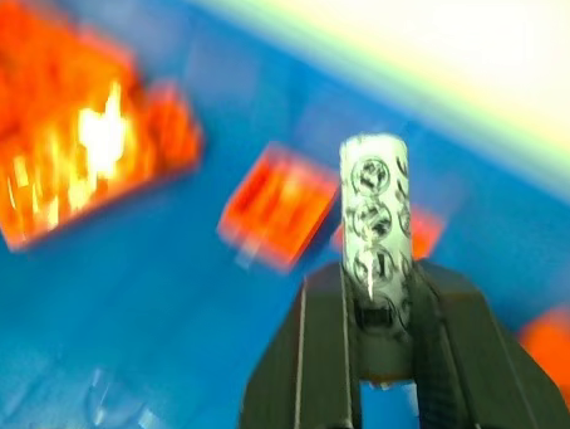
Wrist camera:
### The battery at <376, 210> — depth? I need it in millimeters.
90 millimeters

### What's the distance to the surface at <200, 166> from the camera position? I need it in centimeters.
20.6 centimeters

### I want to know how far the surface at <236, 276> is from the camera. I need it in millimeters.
188 millimeters

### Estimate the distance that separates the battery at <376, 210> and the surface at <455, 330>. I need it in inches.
1.2 inches

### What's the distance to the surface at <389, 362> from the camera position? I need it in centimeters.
8.2 centimeters

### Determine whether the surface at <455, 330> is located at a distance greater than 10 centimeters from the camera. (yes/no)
no

